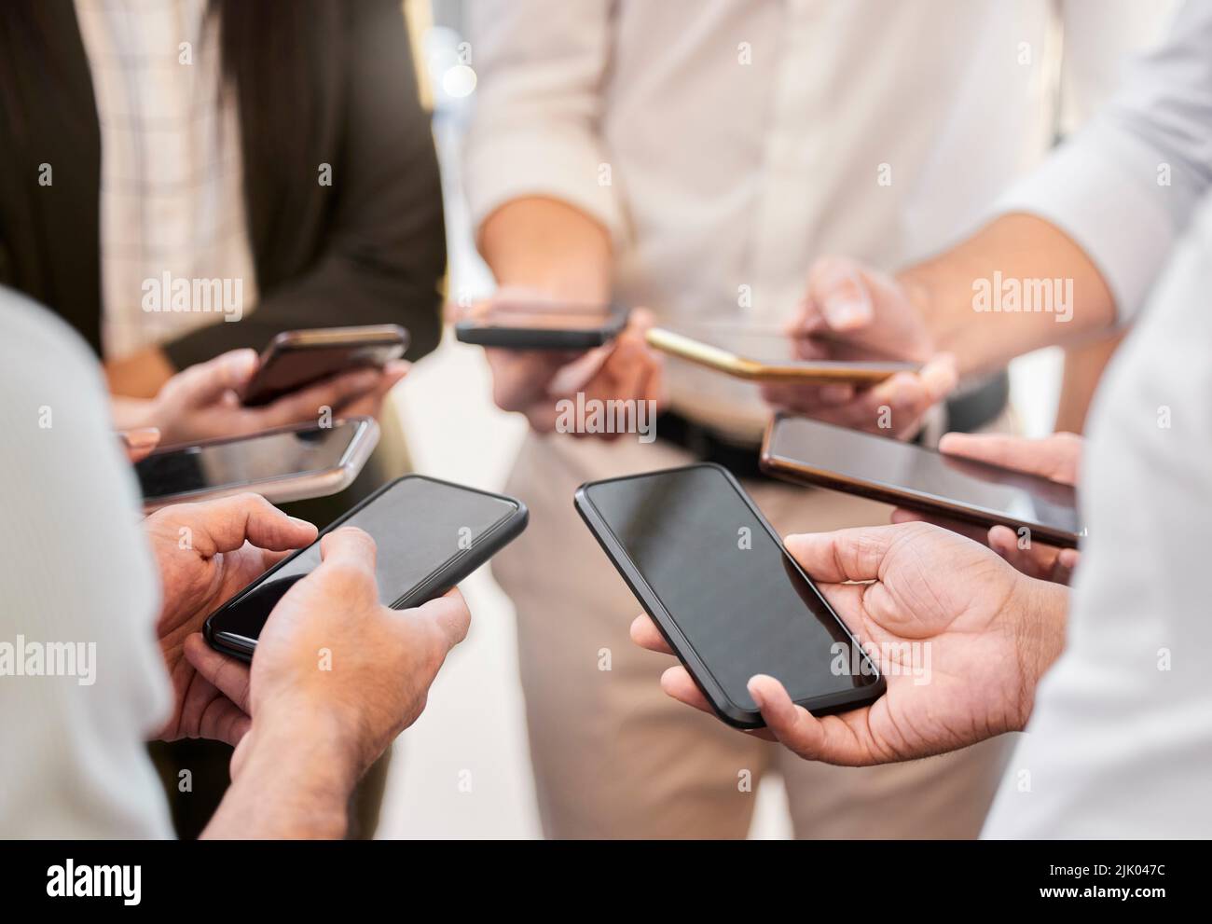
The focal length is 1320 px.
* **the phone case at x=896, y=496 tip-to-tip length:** 0.142 metres
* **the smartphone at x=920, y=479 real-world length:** 0.143 metres
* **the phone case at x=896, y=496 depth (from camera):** 0.564 metres
